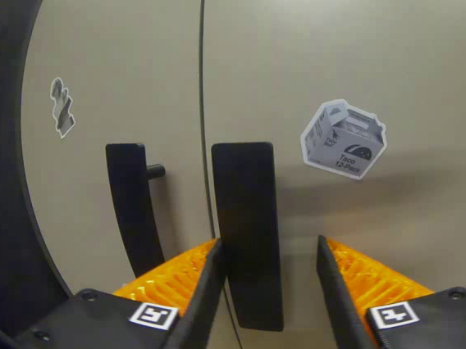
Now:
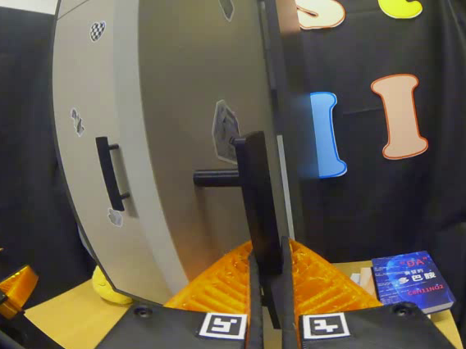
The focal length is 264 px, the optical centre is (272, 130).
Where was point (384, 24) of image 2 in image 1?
hidden
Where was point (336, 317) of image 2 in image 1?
on the gripper
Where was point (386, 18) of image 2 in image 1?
hidden
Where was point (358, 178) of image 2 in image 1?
hidden
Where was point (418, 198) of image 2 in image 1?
out of view
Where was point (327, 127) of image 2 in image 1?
hidden
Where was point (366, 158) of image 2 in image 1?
hidden
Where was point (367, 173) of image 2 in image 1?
hidden
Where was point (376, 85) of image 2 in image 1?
hidden
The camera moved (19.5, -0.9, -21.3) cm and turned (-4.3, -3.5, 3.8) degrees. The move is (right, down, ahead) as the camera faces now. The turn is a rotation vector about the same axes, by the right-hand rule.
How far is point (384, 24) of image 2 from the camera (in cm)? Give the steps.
In image 1: hidden, so can't triangulate
Depth: about 79.1 cm
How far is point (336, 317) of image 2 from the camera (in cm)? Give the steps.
In image 1: it moves with the camera, so can't triangulate
Depth: about 6.3 cm
